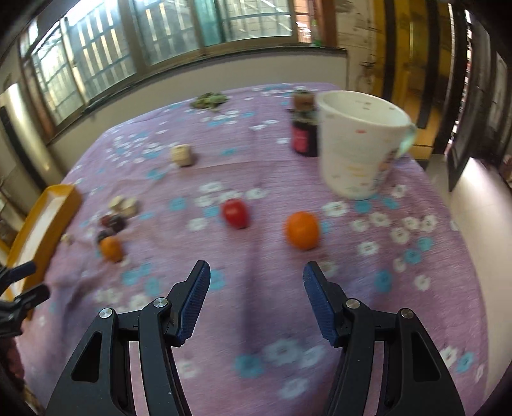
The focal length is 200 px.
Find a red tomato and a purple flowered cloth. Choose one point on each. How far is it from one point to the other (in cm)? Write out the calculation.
Red tomato: at (235, 212), depth ≈ 19.0 cm
Purple flowered cloth: at (256, 353), depth ≈ 12.5 cm
Gap in the image plane ≈ 11.1 cm
Depth gap = 19.0 - 12.5 = 6.5 cm
Distance = √(gap in the image plane² + depth gap²) = √(11.1² + 6.5²) = 12.9 cm
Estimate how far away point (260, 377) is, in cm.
11.1
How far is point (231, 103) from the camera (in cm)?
46.2
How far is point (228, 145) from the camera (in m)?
0.316
